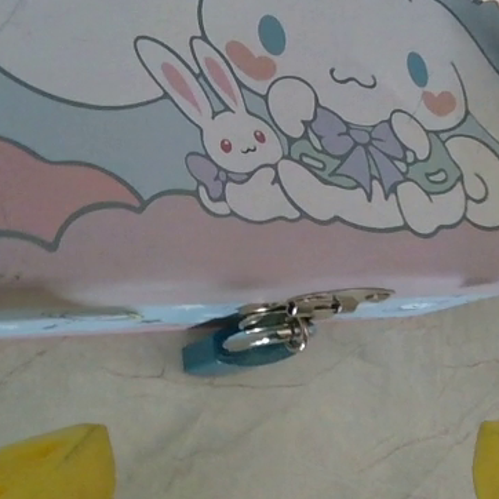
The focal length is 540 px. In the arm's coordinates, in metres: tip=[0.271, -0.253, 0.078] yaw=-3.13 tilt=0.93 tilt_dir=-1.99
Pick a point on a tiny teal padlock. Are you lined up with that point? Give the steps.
Tiny teal padlock: at (230, 346)
Going straight down, the gripper lands at: (180, 452)
Error right in the image: about 0.000 m
Error up in the image: about 0.023 m
Image right, in the arm's axes = (cos(yaw), sin(yaw)) = (cos(-3.13), sin(-3.13)) = (-1.000, -0.012)
Image up, in the arm's axes = (-sin(yaw), cos(yaw)) = (0.012, -1.000)
Move = error right * image right + error up * image up = 0.000 * (-1.000, -0.012) + 0.023 * (0.012, -1.000) = (0.000, -0.023) m
Goal = tip + move = (0.271, -0.253) + (0.000, -0.023) = (0.271, -0.276) m
Length of the move = sqrt(0.000^2 + (-0.023)^2) = 0.023 m
Lined up (within 0.02 m)? 0.023 >= 0.02, so no
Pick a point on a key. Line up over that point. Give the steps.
Key: at (496, 0)
Going straight down, the gripper lands at: (180, 452)
Error right in the image: about 0.048 m
Error up in the image: about 0.105 m
Image right, in the arm's axes = (cos(yaw), sin(yaw)) = (cos(-3.13), sin(-3.13)) = (-1.000, -0.012)
Image up, in the arm's axes = (-sin(yaw), cos(yaw)) = (0.012, -1.000)
Move = error right * image right + error up * image up = 0.048 * (-1.000, -0.012) + 0.105 * (0.012, -1.000) = (-0.047, -0.106) m
Goal = tip + move = (0.271, -0.253) + (-0.047, -0.106) = (0.224, -0.359) m
Length of the move = sqrt((-0.047)^2 + (-0.106)^2) = 0.116 m
Already lined up (within 0.02 m)? 0.116 >= 0.02, so no
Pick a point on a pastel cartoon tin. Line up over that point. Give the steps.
Pastel cartoon tin: at (133, 80)
Going straight down, the gripper lands at: (180, 452)
Error right in the image: about -0.036 m
Error up in the image: about 0.052 m
Image right, in the arm's axes = (cos(yaw), sin(yaw)) = (cos(-3.13), sin(-3.13)) = (-1.000, -0.012)
Image up, in the arm's axes = (-sin(yaw), cos(yaw)) = (0.012, -1.000)
Move = error right * image right + error up * image up = -0.036 * (-1.000, -0.012) + 0.052 * (0.012, -1.000) = (0.037, -0.052) m
Goal = tip + move = (0.271, -0.253) + (0.037, -0.052) = (0.308, -0.305) m
Length of the move = sqrt(0.037^2 + (-0.052)^2) = 0.064 m
Already lined up (within 0.02 m)? 0.064 >= 0.02, so no
